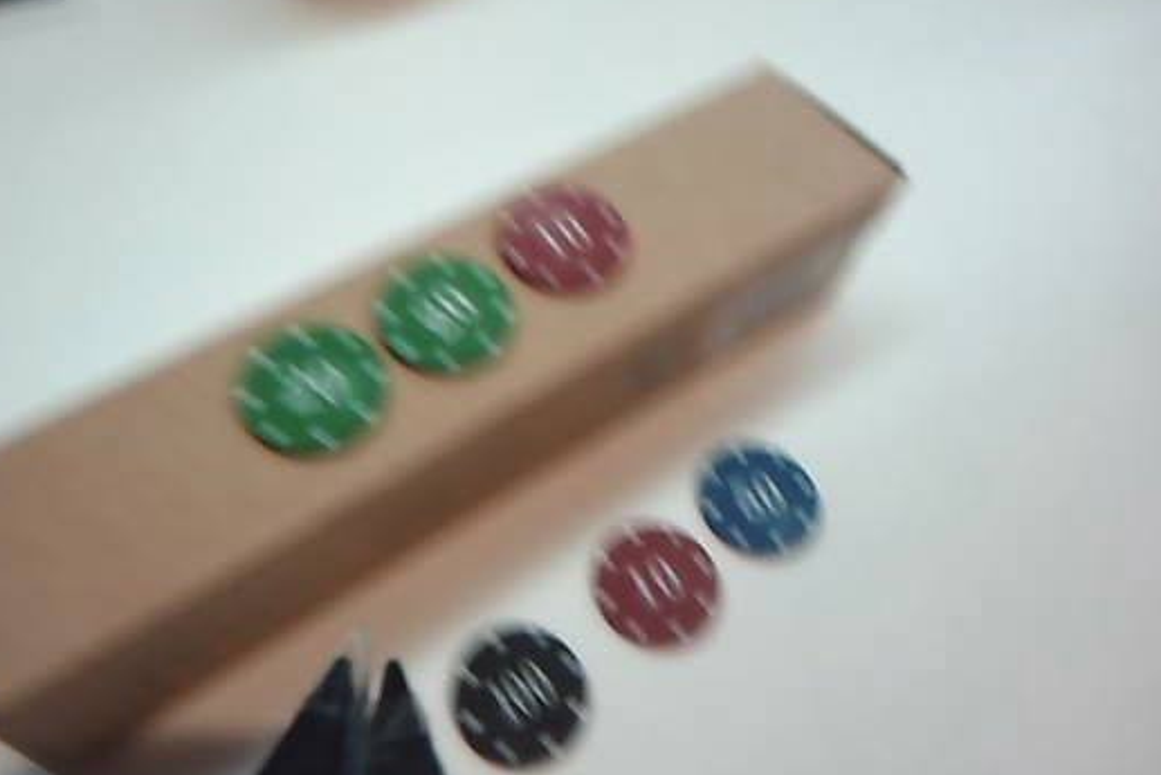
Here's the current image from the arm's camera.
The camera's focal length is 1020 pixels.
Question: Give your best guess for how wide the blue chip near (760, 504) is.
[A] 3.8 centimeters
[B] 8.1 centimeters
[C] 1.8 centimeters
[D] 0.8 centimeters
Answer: A

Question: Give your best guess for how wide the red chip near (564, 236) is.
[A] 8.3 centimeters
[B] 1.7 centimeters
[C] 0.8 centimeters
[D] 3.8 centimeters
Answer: D

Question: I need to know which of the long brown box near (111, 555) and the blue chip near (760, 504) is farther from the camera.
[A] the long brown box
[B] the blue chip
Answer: B

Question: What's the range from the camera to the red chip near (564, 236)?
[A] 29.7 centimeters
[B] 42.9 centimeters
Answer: A

